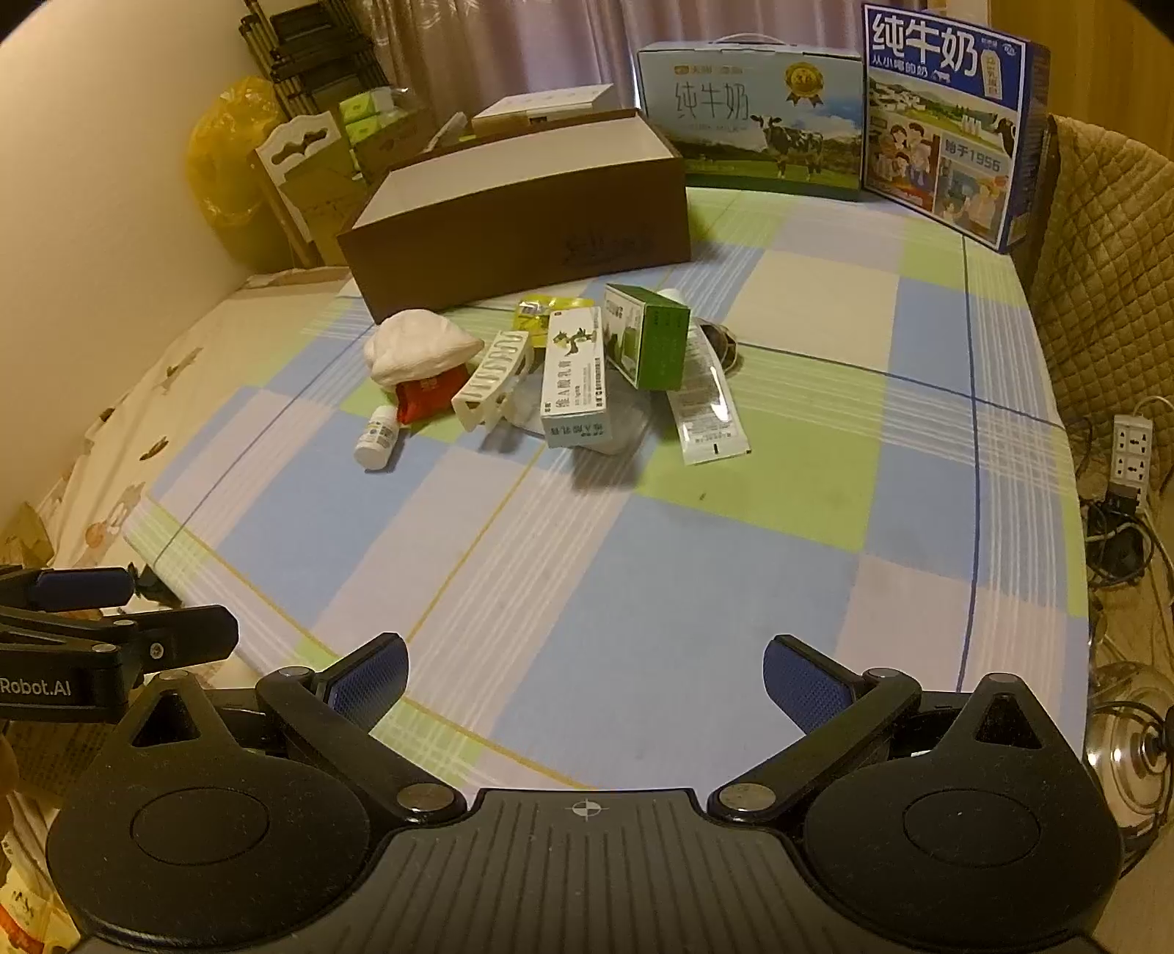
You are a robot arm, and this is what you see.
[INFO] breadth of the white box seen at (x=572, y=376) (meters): 0.038
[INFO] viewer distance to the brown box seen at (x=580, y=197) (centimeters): 44.9
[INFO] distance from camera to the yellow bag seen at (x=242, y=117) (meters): 1.085
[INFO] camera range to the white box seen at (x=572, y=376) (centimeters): 33.6
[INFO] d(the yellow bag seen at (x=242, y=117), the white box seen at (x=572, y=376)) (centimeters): 166.5
